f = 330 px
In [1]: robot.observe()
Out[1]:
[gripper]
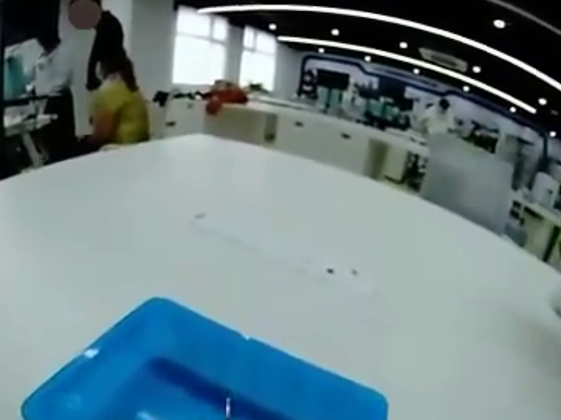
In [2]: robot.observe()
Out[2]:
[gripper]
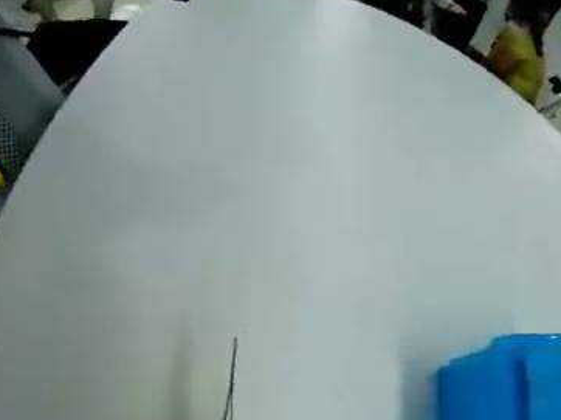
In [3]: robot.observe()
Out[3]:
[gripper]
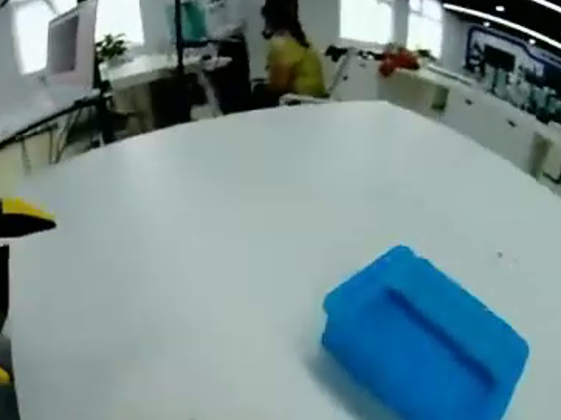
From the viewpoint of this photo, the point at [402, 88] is 116 inches away.
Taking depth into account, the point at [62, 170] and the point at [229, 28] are 84 inches apart.
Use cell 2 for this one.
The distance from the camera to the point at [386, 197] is 9 inches.
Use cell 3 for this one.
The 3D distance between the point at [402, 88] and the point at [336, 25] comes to 76 inches.
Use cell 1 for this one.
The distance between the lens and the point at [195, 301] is 11 inches.
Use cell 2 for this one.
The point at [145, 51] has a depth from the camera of 10 inches.
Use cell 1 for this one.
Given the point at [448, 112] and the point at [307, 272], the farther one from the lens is the point at [448, 112].
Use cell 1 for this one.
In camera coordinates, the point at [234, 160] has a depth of 32 inches.
